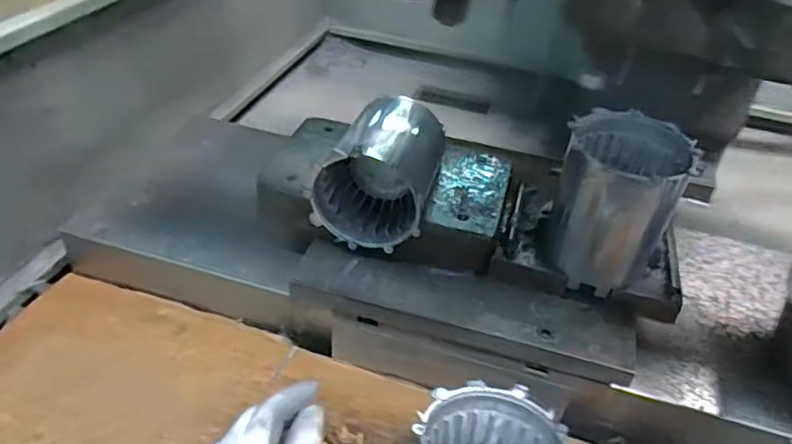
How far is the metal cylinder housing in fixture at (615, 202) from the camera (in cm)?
48.0
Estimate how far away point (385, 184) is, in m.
0.48
